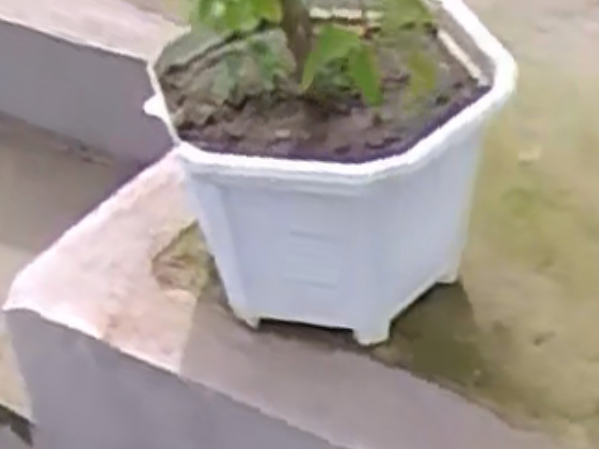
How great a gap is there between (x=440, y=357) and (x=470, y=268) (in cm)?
8.7

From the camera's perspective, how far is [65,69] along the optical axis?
149.9 cm

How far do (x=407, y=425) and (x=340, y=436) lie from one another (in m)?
0.057

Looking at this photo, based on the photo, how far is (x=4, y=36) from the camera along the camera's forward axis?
152.5cm

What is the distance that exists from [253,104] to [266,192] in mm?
115

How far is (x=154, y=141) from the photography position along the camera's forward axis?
1499 mm

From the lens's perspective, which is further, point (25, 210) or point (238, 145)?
point (25, 210)

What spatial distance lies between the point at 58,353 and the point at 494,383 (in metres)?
0.406

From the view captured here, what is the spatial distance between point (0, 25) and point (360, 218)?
78.7cm

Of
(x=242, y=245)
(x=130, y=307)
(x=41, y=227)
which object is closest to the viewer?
(x=242, y=245)

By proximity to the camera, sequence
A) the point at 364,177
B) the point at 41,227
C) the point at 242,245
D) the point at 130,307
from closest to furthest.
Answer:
the point at 364,177, the point at 242,245, the point at 130,307, the point at 41,227

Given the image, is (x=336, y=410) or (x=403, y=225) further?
(x=336, y=410)

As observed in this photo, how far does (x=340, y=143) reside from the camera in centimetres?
93.3

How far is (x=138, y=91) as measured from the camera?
1.462 meters

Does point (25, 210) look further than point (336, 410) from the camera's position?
Yes

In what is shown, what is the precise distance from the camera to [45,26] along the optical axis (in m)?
1.487

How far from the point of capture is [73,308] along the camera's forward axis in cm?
109.6

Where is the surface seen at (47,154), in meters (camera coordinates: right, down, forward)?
(-0.321, -0.089, 1.524)

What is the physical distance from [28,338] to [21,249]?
0.324 meters

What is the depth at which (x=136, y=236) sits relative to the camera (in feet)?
3.810

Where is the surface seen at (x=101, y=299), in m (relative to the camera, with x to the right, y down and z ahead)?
(-0.182, 0.068, 1.106)

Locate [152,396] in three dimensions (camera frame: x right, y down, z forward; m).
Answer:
(-0.131, 0.153, 1.082)

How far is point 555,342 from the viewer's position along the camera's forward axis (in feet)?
3.327
